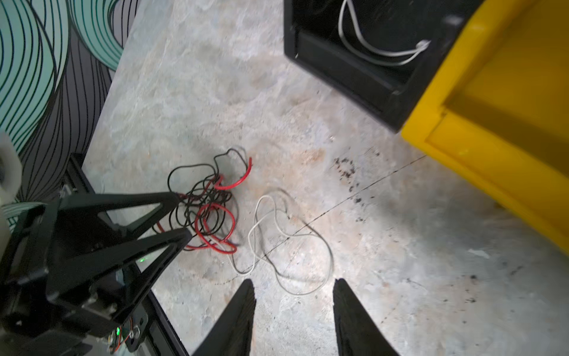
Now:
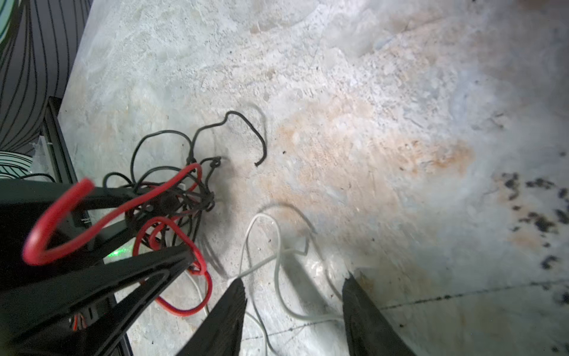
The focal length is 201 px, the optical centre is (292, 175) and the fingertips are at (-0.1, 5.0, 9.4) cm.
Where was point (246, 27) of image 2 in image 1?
[225, 102]
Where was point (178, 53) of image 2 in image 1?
[184, 116]
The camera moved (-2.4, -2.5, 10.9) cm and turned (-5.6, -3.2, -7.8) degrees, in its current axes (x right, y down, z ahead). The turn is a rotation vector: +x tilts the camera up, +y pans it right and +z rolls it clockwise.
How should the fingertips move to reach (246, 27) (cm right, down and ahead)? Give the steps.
Same point in image 1: (225, 102)
Lens distortion: small
With the camera's turn undone = (225, 102) rotated by (5.6, 3.2, 7.8) degrees = (247, 72)
Shift in y = 72 - 27 = 45 px
Pixels from centre = 72 - 175 = -103 px
Depth = (focal length × move down - pixels from centre × move ahead) / shift = (201 × (-2.5) - (-103) × 10.9) / 45 = (-502.5 - (-1122.7)) / 45 = 620.2 / 45 = 13.8 cm
Right of the camera ≈ -3.2 cm
Down from the camera ≈ -9.6 cm
Offset = (right, down, depth) - fingertips = (-3.2, -9.6, 13.8) - (-0.1, 5.0, 9.4) = (-3.1, -14.6, 4.4) cm
Between the fingers? no
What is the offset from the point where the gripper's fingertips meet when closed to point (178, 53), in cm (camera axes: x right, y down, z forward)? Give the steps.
Same point in image 1: (184, 116)
Lens distortion: small
With the camera's turn undone = (184, 116) rotated by (5.6, 3.2, 7.8) degrees = (205, 82)
Shift in y = 82 - 53 = 29 px
Pixels from centre = 82 - 175 = -93 px
Depth = (focal length × move down - pixels from centre × move ahead) / shift = (201 × (-2.5) - (-93) × 10.9) / 29 = (-502.5 - (-1013.7)) / 29 = 511.2 / 29 = 17.6 cm
Right of the camera ≈ -10.1 cm
Down from the camera ≈ -10.1 cm
Offset = (right, down, depth) - fingertips = (-10.1, -10.1, 17.6) - (-0.1, 5.0, 9.4) = (-10.0, -15.1, 8.2) cm
Between the fingers? no
